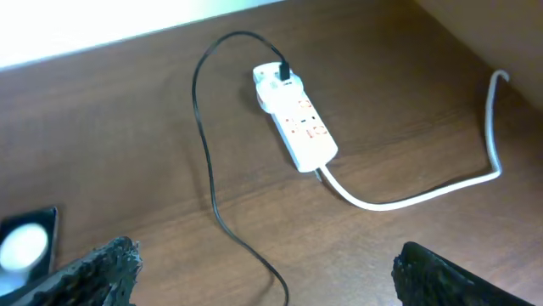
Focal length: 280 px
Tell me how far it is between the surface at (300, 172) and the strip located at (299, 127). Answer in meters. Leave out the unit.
0.068

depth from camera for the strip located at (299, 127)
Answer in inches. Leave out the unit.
16.5

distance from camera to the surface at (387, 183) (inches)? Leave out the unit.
15.8

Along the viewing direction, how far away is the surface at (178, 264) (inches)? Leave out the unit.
13.6

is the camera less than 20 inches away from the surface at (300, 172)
Yes.

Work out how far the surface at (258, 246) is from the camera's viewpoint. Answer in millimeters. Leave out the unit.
357

